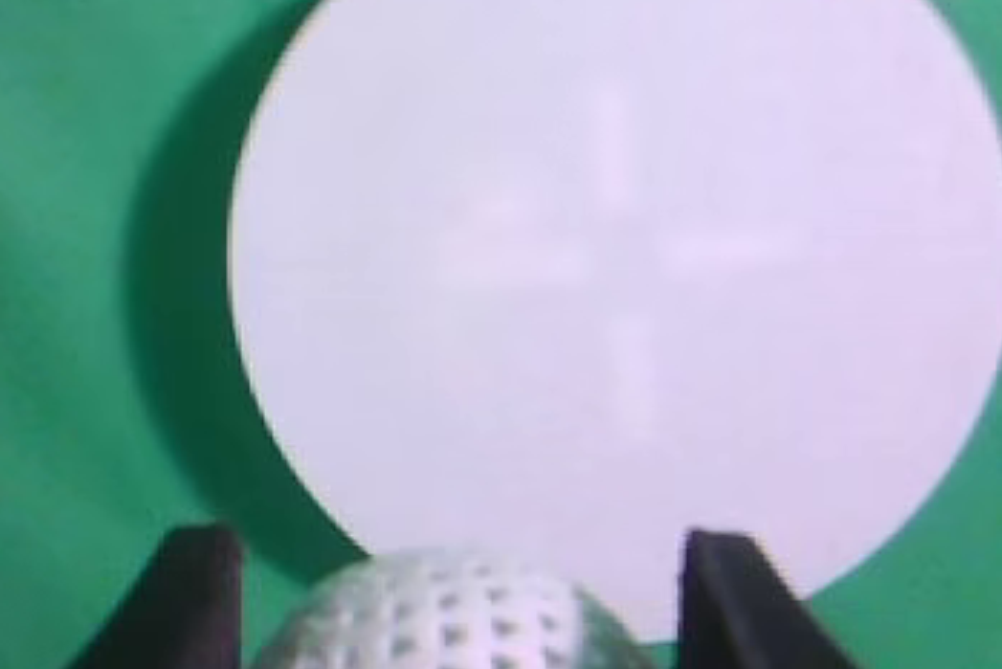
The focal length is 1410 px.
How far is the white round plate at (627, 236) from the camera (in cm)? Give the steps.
True size ≈ 12.1 cm
Opposite edges: (256, 121), (1001, 356)
Apparent size = sqrt((1001 - 256)^2 + (356 - 121)^2) = 781 px
Distance = focal length * true size / apparent size = 1410 * 12.1 / 781 = 21.8 cm
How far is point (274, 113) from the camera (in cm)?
22.1
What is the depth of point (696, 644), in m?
0.104
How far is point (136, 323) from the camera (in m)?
0.239
